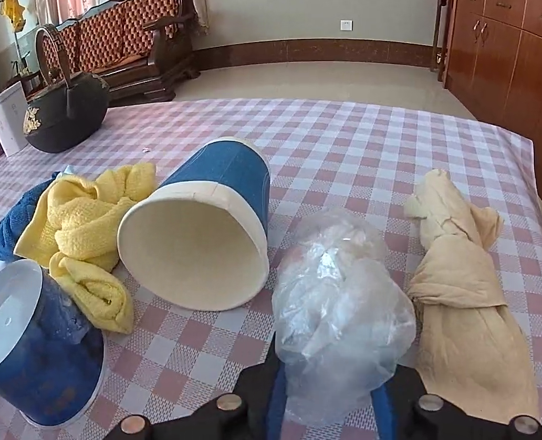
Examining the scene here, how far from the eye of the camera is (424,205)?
0.490 ft

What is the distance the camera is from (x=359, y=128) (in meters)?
0.30

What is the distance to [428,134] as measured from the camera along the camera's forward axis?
28.2 centimetres

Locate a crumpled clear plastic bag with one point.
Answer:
(342, 311)

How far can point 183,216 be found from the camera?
14.0cm

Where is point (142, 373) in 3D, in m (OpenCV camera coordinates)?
(-0.067, 0.072, 0.138)

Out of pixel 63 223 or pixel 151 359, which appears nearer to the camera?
pixel 151 359

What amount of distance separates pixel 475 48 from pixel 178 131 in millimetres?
1643

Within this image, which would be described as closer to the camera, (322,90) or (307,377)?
(307,377)

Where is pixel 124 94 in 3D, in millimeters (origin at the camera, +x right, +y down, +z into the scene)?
(-988, -836, 1870)

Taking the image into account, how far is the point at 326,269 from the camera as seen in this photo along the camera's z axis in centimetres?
10.1

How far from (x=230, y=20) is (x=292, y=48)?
546 millimetres

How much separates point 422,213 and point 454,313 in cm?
5.9

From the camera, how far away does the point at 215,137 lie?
324mm

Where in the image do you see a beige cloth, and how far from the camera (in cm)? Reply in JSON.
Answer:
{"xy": [465, 300], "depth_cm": 10.3}

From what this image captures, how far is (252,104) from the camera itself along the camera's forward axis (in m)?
0.39

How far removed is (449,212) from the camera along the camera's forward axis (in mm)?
135

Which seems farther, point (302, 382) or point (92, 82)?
point (92, 82)

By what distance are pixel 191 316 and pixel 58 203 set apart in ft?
0.37
